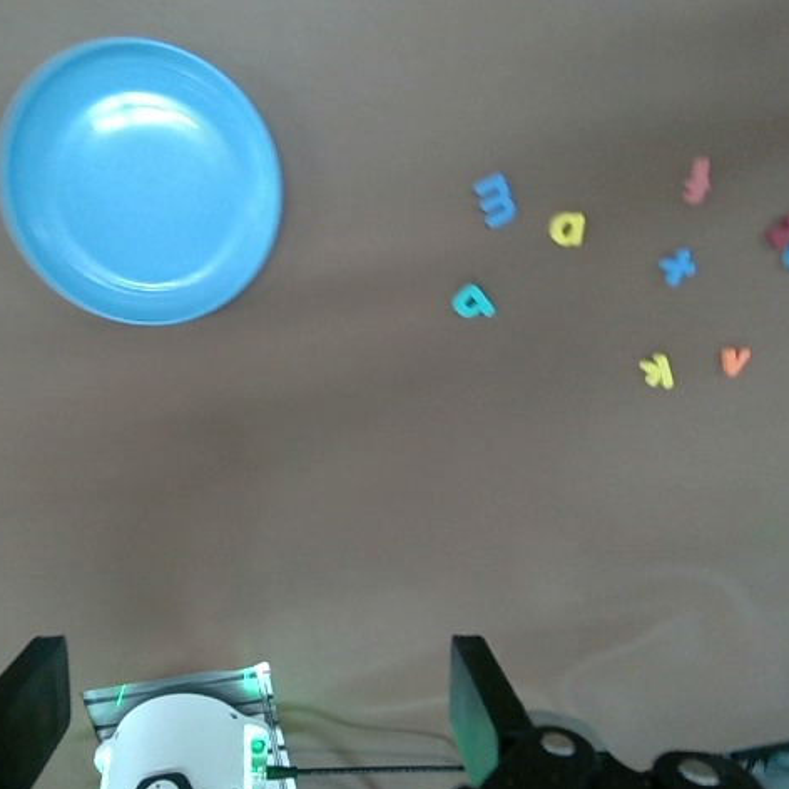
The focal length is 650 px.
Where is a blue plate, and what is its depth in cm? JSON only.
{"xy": [139, 178], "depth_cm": 48.0}
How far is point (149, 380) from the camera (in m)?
0.545
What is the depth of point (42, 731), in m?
0.135
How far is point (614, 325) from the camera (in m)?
0.567
